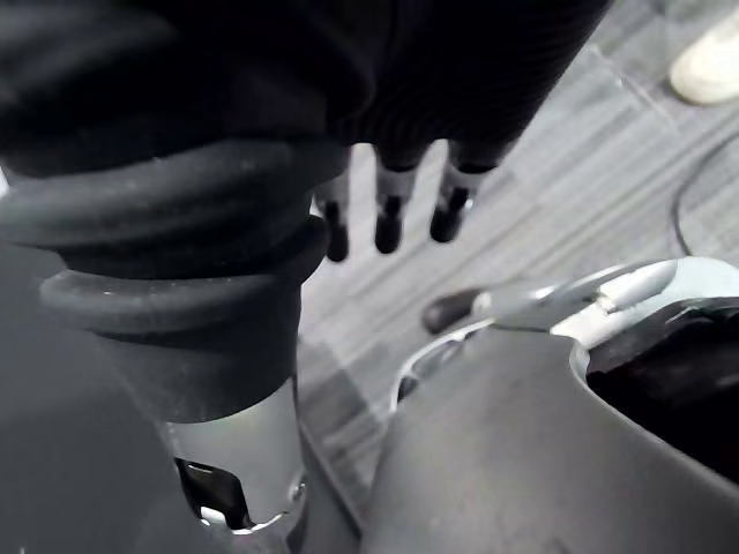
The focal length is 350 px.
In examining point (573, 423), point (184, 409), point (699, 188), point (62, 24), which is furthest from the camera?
point (699, 188)

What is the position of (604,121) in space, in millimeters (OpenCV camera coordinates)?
(411, -284, 583)

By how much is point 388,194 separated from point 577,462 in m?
0.12

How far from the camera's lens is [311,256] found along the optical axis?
70 millimetres

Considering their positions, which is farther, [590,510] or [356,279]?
[356,279]

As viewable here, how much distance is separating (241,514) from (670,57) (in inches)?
33.30

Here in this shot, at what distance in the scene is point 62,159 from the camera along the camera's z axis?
0.152 ft

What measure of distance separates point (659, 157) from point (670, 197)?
6.9 cm

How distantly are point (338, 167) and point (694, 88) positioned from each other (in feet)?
2.56

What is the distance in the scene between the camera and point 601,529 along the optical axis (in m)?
0.10

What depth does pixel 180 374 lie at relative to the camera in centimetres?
7.0

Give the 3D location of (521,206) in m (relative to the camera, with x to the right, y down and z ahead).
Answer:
(0.281, -0.148, 0.607)

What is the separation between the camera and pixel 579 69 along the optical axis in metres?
0.60

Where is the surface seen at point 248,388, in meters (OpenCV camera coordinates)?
(-0.025, 0.022, 0.079)

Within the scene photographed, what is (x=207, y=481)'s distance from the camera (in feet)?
0.29

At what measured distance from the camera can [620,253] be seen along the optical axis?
0.56 meters

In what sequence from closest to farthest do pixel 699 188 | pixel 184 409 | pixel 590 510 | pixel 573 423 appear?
pixel 184 409
pixel 590 510
pixel 573 423
pixel 699 188

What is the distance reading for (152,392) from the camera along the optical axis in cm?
7.3

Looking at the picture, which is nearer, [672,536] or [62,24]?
[62,24]

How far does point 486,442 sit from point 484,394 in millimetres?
25

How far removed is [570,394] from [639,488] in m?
0.04

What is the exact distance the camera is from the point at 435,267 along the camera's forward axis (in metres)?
0.64

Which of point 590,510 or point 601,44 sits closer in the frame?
point 590,510
